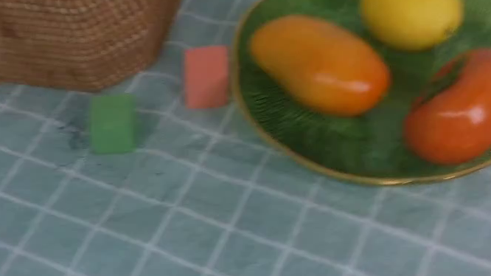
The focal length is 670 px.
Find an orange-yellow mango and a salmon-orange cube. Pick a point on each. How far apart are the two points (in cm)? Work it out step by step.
Orange-yellow mango: at (318, 66), depth: about 52.9 cm
Salmon-orange cube: at (206, 77), depth: about 56.4 cm
Difference in the image plane: about 8.7 cm
Depth difference = 56.4 - 52.9 = 3.5 cm
Total distance = sqrt(difference in the image plane^2 + depth difference^2) = sqrt(8.7^2 + 3.5^2) = 9.4 cm
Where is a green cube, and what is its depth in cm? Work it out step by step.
Pixel: (113, 123)
Edges: (112, 95), (112, 153)
Apparent span = 153 - 95 = 58 px
Physical span: about 4.9 cm
Distance = focal length * physical span / apparent span = 670 * 4.9 / 58 = 56.6 cm
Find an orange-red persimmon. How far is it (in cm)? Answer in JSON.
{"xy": [463, 105], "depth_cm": 47.7}
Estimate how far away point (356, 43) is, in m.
0.54
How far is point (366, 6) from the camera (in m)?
0.57
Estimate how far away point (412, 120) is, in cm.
50.6
